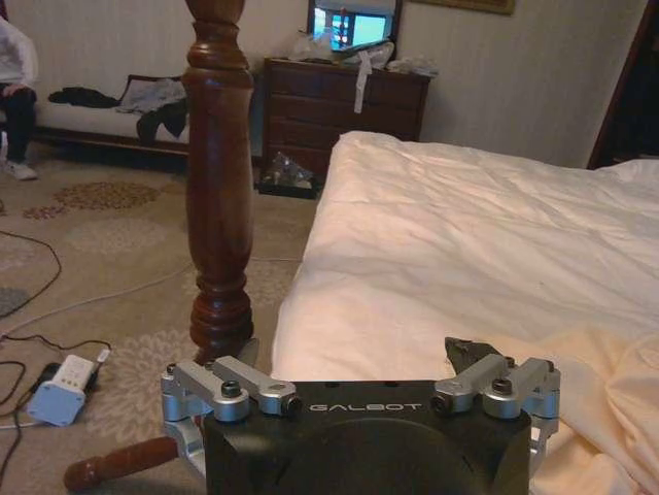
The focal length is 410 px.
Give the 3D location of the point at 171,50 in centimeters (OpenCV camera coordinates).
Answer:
(-129.4, -164.1, 325.3)

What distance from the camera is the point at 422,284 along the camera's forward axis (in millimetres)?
491

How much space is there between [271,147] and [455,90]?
1.58 meters

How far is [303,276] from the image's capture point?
544 mm

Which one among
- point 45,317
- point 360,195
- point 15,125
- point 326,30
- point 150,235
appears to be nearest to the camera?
point 360,195

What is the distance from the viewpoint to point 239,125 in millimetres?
548

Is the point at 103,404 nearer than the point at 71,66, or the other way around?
the point at 103,404

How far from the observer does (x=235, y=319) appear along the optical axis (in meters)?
0.65

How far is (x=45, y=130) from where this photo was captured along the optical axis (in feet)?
9.30

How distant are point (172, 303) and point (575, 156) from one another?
3492mm

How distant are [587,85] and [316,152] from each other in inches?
89.47

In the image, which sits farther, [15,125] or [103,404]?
[15,125]

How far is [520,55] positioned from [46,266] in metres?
3.48

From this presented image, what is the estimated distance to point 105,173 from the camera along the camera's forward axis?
2913 mm

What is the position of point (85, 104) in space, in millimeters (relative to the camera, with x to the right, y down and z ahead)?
(-1962, -1186, 3213)

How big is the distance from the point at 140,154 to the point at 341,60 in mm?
1886

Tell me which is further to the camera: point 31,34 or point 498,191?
point 31,34

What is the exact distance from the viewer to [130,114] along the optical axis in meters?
2.82

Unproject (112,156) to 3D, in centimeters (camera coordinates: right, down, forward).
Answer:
(-180.6, -80.0, 332.6)

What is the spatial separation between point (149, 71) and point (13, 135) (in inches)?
46.48

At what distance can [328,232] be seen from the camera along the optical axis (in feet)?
2.15

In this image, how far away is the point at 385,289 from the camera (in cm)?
45.8

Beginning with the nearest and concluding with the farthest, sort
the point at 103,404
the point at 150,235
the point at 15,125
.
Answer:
the point at 103,404, the point at 150,235, the point at 15,125
